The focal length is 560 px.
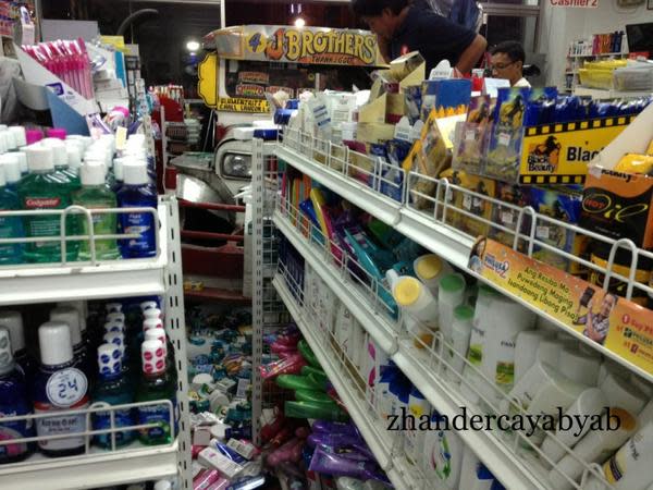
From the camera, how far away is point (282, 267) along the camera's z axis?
261cm

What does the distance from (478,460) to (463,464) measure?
2.2 inches

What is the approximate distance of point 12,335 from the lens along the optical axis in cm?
104

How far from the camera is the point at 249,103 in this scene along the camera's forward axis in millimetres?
5070

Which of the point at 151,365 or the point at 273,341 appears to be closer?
the point at 151,365

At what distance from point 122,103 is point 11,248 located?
73.5 inches

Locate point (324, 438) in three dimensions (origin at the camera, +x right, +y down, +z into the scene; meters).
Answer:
(-0.01, 0.69, 2.00)

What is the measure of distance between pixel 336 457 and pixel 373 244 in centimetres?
77

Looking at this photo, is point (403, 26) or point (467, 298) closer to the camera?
point (467, 298)

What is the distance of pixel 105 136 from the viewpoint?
1.41 meters

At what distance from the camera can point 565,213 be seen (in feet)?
2.73

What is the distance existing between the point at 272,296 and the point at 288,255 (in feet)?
1.31

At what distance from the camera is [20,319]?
3.45ft

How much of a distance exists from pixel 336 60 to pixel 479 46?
3.22 meters

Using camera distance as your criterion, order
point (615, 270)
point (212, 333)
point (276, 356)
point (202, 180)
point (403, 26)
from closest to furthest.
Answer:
point (615, 270) → point (403, 26) → point (276, 356) → point (212, 333) → point (202, 180)

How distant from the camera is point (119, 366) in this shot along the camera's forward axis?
1.07 meters

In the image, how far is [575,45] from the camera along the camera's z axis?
7379 millimetres

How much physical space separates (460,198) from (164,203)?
774mm

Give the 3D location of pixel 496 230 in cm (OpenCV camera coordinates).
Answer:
(29, -3, 95)

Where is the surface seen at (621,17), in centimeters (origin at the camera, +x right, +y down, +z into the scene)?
(395, -303, 745)

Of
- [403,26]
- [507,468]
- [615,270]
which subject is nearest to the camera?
[615,270]

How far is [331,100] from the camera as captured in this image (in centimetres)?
194

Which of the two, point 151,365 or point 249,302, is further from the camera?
point 249,302
